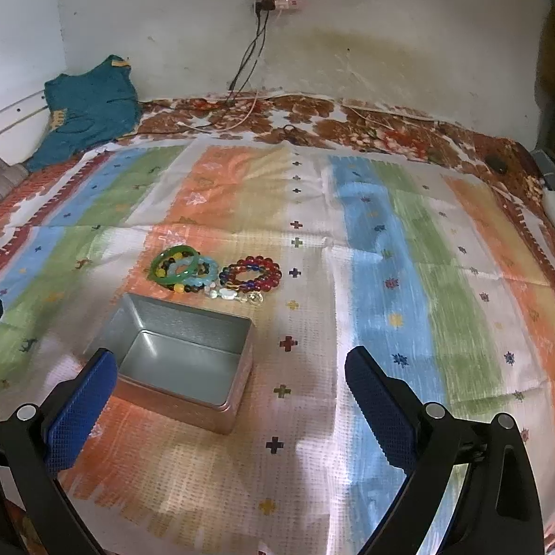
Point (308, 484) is 2.1 cm above the bed.
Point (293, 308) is 0.0 cm above the bed.
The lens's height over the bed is 27.4 cm.
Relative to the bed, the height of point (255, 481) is 1.5 cm.
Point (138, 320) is 2.1 cm above the bed.
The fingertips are 15.6 cm off the bed.
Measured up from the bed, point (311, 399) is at 1.5 cm.
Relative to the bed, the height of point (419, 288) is 0.0 cm.
